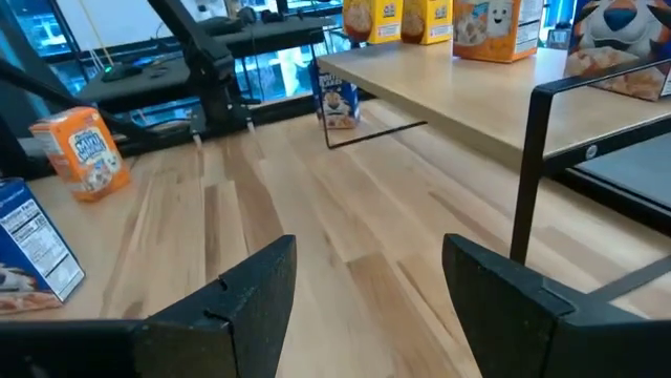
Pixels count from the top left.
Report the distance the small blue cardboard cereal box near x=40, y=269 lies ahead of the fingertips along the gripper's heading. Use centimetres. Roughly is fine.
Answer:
About 17 cm, forward only.
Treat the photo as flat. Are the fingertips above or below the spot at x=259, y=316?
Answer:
In the photo, the fingertips are above the spot at x=259, y=316.
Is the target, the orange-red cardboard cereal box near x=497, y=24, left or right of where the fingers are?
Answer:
I'm going with right.
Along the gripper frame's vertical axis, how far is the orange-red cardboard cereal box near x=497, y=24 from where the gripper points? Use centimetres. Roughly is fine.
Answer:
The up/down offset of the orange-red cardboard cereal box near x=497, y=24 from the tool axis, in the end effector's frame, is 9 cm up.
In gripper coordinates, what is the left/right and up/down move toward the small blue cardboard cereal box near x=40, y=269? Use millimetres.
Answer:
Move the gripper 288 mm to the left and 122 mm down.
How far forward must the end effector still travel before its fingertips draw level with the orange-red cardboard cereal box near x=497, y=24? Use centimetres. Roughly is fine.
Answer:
Close to 25 cm.
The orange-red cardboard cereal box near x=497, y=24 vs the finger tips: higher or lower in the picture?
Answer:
The orange-red cardboard cereal box near x=497, y=24 is higher in the picture.
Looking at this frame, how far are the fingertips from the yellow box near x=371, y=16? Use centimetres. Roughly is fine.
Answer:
Estimated at 38 cm.
